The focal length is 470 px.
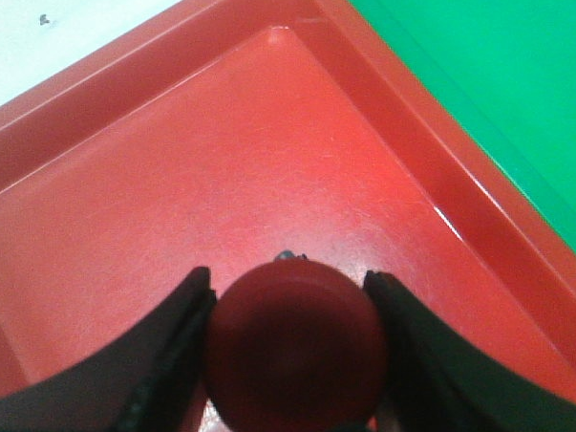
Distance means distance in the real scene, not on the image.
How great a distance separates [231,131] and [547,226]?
16.5 centimetres

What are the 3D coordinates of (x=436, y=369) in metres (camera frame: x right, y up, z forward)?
(0.024, -0.025, 0.078)

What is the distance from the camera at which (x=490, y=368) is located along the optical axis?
0.255ft

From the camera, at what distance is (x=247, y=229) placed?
0.246 m

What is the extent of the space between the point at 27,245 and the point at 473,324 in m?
0.229

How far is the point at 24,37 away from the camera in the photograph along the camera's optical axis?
288 millimetres

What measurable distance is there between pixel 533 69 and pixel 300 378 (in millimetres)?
245

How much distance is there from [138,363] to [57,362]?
186 mm

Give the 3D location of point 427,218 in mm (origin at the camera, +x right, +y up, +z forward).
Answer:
(72, -1, 242)

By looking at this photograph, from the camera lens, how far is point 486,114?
0.844ft

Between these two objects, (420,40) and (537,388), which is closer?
(537,388)

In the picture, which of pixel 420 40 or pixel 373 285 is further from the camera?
pixel 420 40

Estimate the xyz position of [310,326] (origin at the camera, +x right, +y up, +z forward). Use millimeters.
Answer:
(5, -23, 97)

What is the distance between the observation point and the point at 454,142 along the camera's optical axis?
22.2cm

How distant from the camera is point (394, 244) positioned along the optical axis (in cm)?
23.9

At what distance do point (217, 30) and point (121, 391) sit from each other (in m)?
0.234

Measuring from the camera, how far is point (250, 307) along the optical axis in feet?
0.322

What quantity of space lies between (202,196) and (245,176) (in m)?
0.025

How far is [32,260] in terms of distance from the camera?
0.248 meters

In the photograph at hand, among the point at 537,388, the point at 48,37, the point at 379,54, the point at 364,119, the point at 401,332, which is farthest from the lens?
the point at 48,37

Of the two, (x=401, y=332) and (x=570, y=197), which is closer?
(x=401, y=332)

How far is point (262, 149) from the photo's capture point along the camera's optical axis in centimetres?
25.8

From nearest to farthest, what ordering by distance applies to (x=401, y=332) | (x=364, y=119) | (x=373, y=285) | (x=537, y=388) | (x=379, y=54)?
(x=537, y=388), (x=401, y=332), (x=373, y=285), (x=379, y=54), (x=364, y=119)
